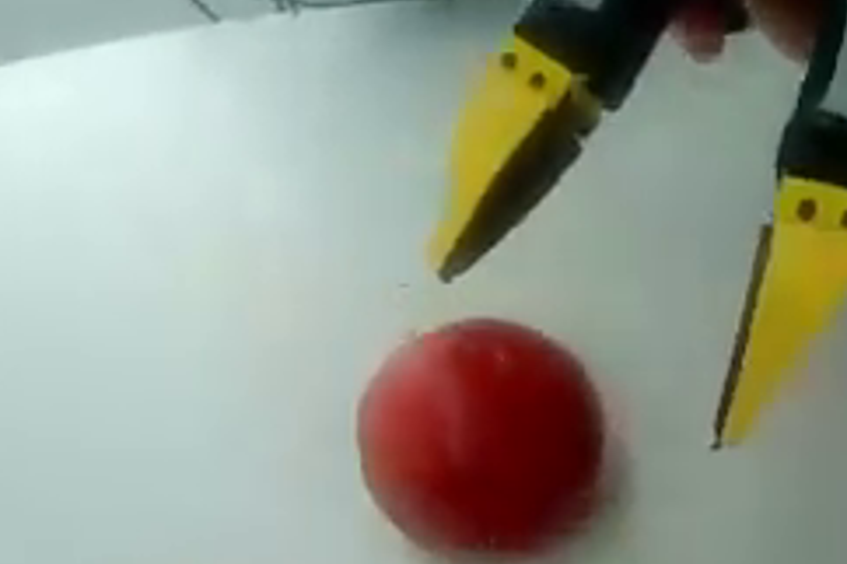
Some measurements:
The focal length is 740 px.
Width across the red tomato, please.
6.8 cm

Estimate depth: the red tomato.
18.9 cm

